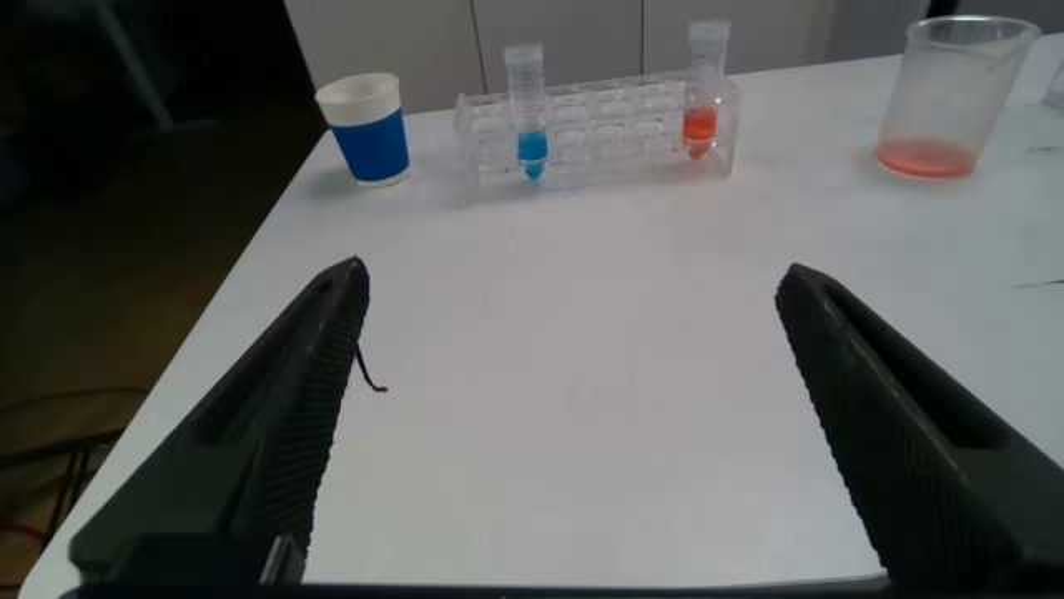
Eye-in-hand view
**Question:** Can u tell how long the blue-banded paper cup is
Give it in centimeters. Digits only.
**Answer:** 10.9

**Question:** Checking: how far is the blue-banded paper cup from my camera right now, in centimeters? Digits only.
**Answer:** 47.1

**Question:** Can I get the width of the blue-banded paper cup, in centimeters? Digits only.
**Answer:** 6.4

